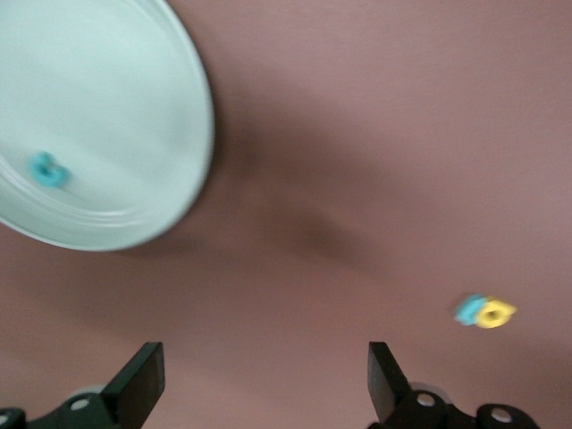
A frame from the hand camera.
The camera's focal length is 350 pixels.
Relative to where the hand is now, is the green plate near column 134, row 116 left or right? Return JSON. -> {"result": "left"}
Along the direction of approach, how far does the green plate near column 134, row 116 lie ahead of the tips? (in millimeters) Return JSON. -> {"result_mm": 86}
